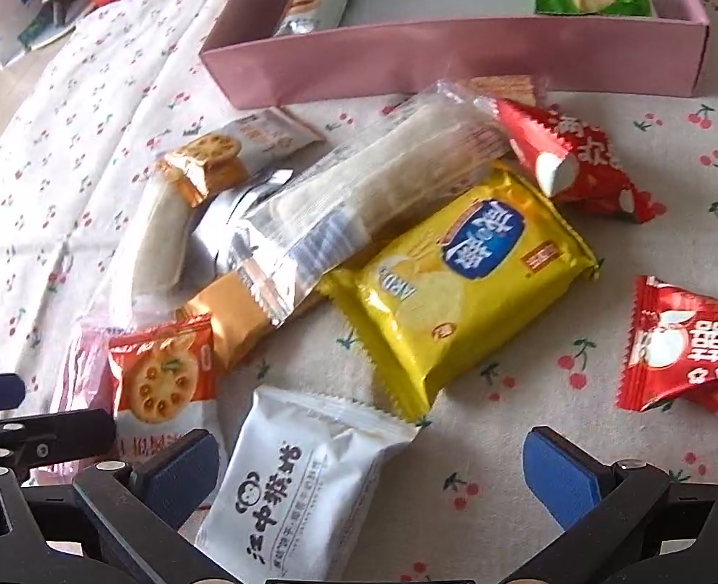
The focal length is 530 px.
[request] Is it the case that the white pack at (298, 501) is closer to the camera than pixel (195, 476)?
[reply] No.
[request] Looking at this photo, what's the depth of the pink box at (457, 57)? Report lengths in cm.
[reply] Approximately 23.2 cm.
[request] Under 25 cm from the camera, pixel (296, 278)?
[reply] Yes.
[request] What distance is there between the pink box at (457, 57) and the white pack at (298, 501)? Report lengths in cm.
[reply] Approximately 20.0 cm.
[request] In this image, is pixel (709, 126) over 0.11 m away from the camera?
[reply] Yes.
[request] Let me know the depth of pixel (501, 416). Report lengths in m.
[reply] Approximately 0.176 m.
